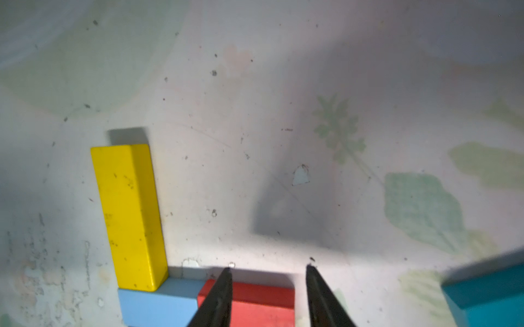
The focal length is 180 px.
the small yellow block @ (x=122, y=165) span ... 9.0 centimeters
